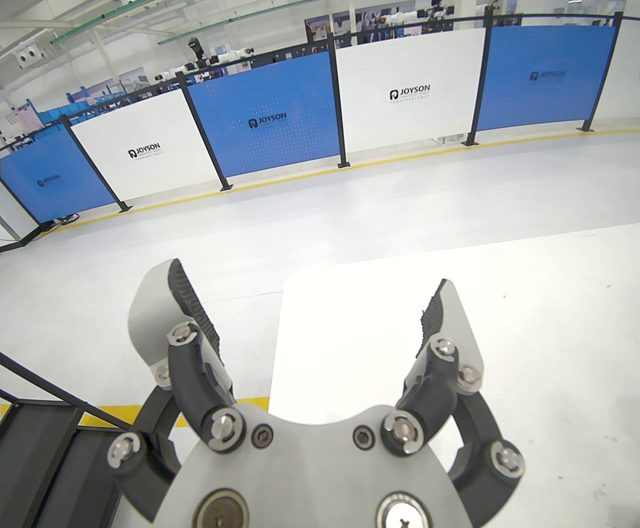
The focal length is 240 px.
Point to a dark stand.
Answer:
(44, 440)

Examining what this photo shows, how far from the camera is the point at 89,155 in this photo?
2551mm

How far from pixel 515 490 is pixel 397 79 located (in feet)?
9.537

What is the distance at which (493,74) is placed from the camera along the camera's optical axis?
2.155 meters

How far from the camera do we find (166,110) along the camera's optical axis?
7.588 feet

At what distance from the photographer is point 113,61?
12.184 feet

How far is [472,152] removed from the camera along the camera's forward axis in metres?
2.406

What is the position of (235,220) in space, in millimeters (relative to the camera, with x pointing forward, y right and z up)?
(2266, -720, 477)

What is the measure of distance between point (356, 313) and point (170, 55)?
5637 mm

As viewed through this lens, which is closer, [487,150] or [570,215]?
[570,215]

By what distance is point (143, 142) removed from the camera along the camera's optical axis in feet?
8.241

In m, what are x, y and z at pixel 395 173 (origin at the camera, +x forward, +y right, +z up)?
(2.348, 0.830, 0.958)

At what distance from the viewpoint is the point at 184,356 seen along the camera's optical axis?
78mm

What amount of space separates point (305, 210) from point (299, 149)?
0.916 m

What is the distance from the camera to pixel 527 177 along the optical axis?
6.386 feet

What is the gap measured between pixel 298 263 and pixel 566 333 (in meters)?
1.451

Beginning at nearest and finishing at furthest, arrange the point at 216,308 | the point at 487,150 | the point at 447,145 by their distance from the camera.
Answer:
the point at 216,308, the point at 487,150, the point at 447,145

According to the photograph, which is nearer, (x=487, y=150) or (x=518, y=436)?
(x=518, y=436)
